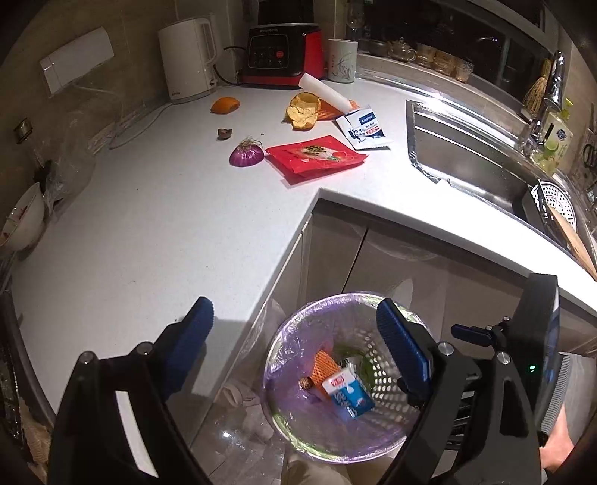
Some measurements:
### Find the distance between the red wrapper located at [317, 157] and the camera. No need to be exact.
Approximately 29 centimeters

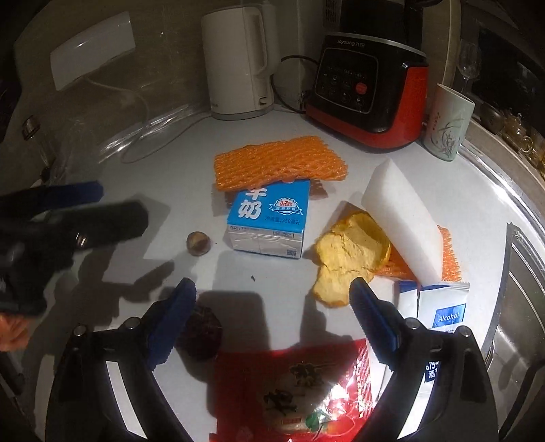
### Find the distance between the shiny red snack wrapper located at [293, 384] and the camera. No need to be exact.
Approximately 12 centimeters

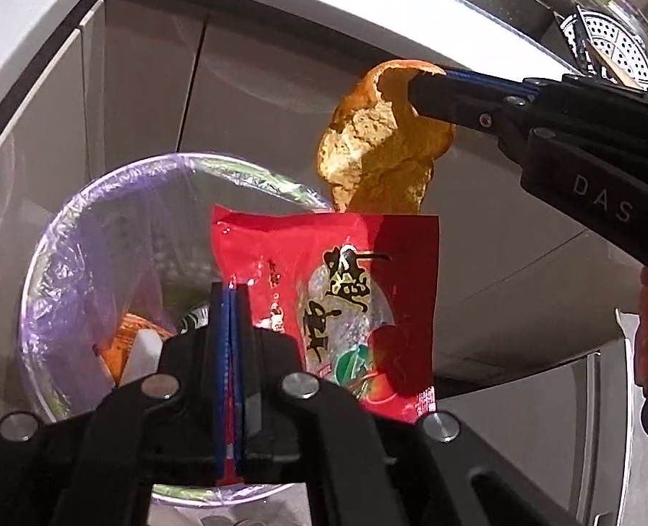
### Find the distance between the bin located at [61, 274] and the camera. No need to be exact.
Approximately 27 centimeters

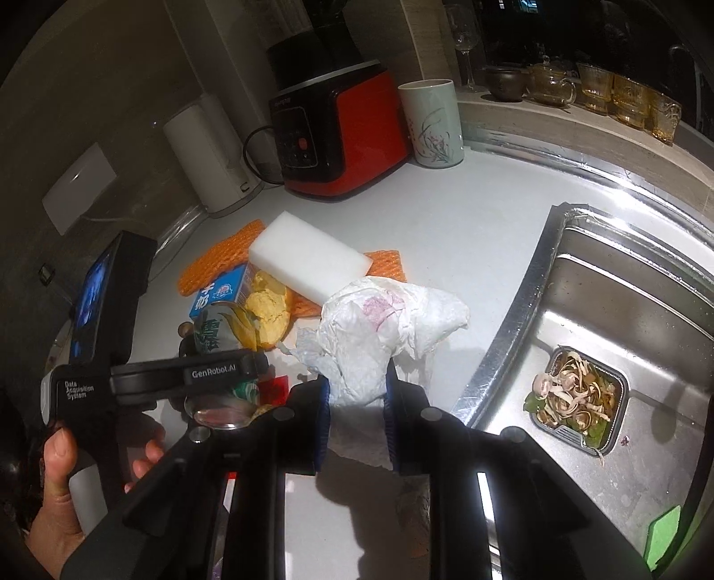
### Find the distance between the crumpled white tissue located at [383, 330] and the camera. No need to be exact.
Approximately 13 centimeters

